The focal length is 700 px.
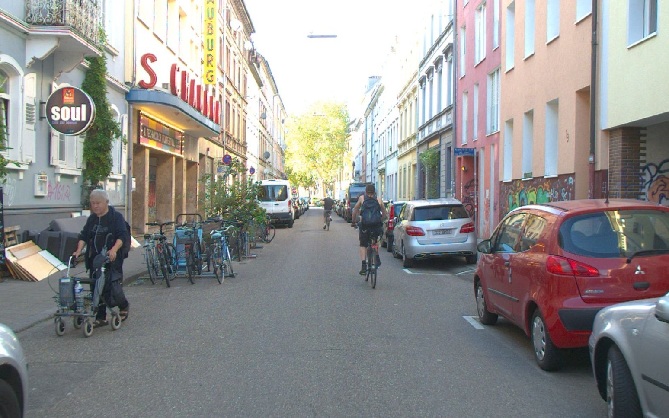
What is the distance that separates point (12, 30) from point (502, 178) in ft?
48.4

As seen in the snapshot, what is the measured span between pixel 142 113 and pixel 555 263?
60.3ft

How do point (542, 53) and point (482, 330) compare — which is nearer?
point (482, 330)

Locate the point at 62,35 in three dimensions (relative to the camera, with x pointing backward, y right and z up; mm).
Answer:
(-13717, -5354, 3271)

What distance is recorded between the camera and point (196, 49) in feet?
105

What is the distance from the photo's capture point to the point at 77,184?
17.0 m

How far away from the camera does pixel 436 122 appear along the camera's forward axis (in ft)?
117

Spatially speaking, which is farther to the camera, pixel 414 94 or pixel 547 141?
pixel 414 94

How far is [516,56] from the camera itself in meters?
20.7

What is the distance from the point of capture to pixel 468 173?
2916 centimetres

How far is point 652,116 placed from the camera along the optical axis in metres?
12.4

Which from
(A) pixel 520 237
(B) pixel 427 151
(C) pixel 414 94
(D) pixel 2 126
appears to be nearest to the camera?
(A) pixel 520 237

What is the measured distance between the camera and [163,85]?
23353 millimetres

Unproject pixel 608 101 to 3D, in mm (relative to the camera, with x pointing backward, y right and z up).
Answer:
(-14140, 5560, 2072)

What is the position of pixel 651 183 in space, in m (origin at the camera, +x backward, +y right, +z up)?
(-13.80, 6.27, 0.48)

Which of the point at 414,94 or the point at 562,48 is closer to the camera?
the point at 562,48

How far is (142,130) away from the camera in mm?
22608

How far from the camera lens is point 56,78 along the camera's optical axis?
15404 millimetres

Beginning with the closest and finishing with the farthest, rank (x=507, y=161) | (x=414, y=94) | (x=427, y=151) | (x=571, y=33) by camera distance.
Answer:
(x=571, y=33), (x=507, y=161), (x=427, y=151), (x=414, y=94)

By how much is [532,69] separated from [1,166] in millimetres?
13635

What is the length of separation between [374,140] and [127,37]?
56409mm

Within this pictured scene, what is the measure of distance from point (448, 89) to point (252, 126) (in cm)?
3131

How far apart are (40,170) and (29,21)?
115 inches
